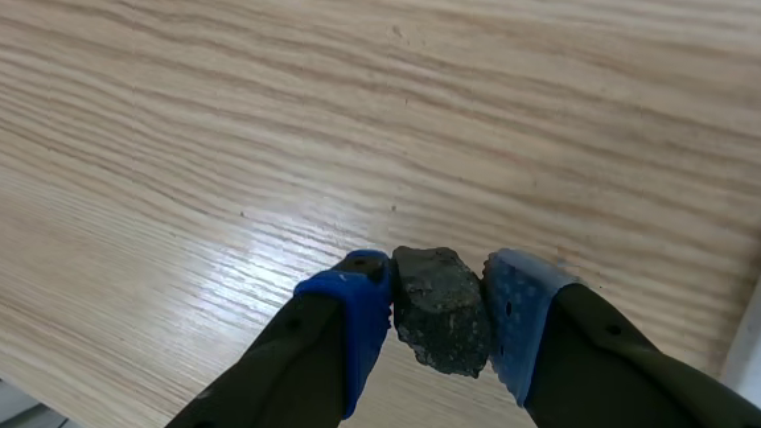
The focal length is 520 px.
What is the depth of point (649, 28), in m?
0.109
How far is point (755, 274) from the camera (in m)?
0.112
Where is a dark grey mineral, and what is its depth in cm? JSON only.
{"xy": [439, 309], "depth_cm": 12.1}
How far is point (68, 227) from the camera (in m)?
0.218
